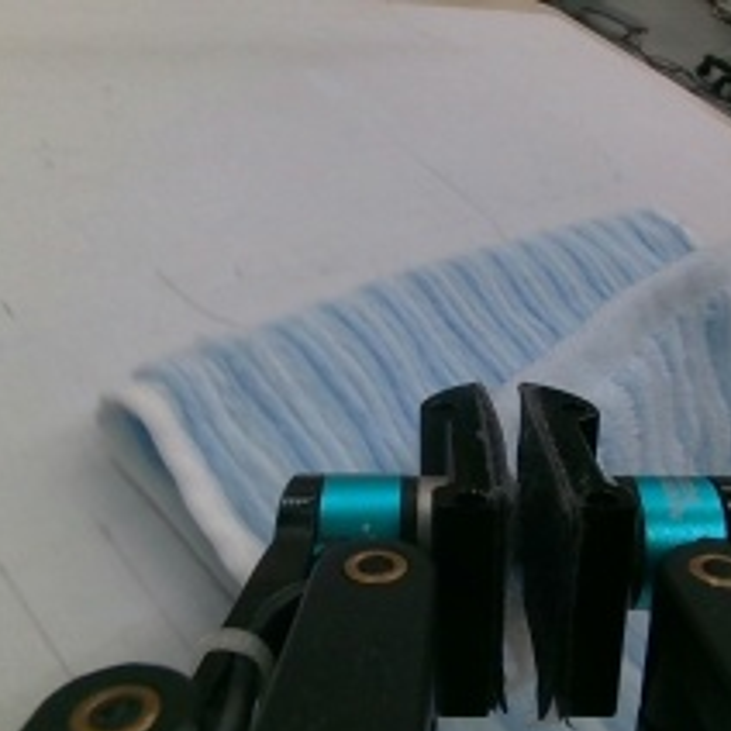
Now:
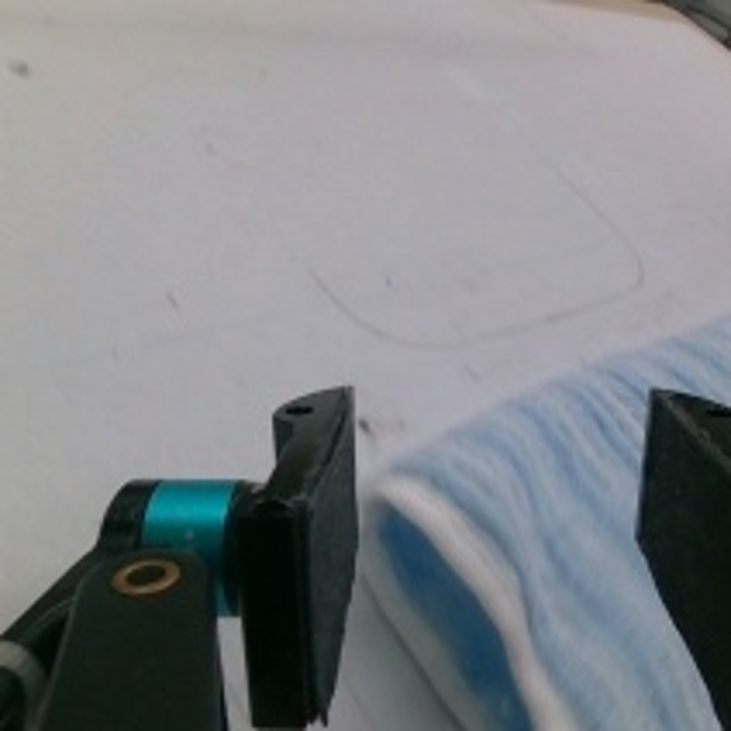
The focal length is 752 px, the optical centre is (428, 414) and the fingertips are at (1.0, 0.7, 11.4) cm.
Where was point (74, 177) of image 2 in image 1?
out of view
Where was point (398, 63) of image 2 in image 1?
[252, 71]
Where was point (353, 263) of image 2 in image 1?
[201, 259]
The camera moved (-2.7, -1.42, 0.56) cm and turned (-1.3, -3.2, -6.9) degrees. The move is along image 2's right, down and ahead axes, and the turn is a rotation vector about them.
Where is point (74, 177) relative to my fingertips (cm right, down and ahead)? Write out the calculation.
Same point in image 1: out of view, so can't triangulate
Depth ≈ 20.2 cm
Right of the camera = (x − centre x) × depth / focal length = (74 − 428) × 20.2 / 752 = -9.5 cm
Down from the camera = (y − centre y) × depth / focal length = (177 − 414) × 20.2 / 752 = -6.4 cm
From the fingertips = (right, down, depth) − fingertips = (-9.5, -6.4, 20.2) − (1.0, 0.7, 11.4) = (-10.5, -7.1, 8.8) cm
Between the fingers? no
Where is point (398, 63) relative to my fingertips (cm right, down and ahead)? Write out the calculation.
Same point in image 1: (252, 71)
Lens distortion: small
With the camera's turn undone = (252, 71) rotated by (1.3, 3.2, 6.9) degrees = (337, 37)
Shift in x = 337 − 398 = -61 px
Pixels from centre = 337 − 428 = -91 px
Depth = (focal length × move right − pixels from centre × move ahead) / shift = (752 × (-2.7) − (-91) × 0.56) / (-61) = (-2030.4 − (-50.96)) / (-61) = -1979.44 / (-61) = 32.4 cm
Right of the camera = (x − centre x) × depth / focal length = (398 − 428) × 32.4 / 752 = -1.3 cm
Down from the camera = (y − centre y) × depth / focal length = (63 − 414) × 32.4 / 752 = -15.1 cm
From the fingertips = (right, down, depth) − fingertips = (-1.3, -15.1, 32.4) − (1.0, 0.7, 11.4) = (-2.3, -15.8, 21.0) cm
Between the fingers? no
